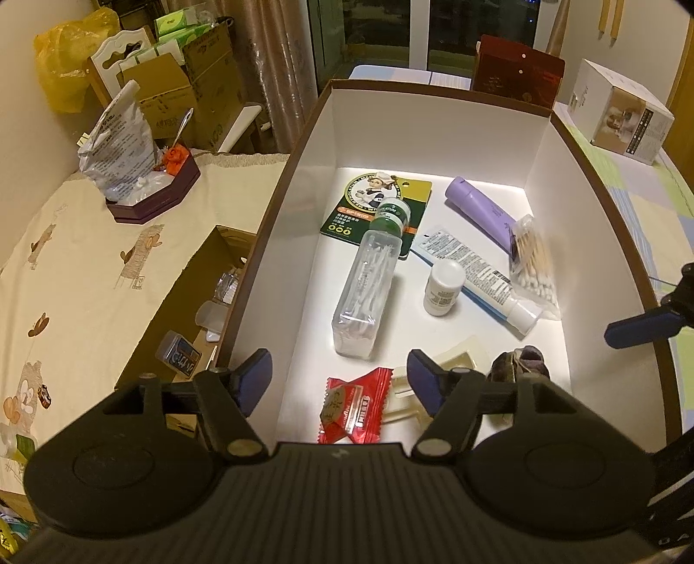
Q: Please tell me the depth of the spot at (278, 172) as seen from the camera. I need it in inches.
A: 31.3
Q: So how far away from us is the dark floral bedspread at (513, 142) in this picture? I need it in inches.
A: No dark floral bedspread in view
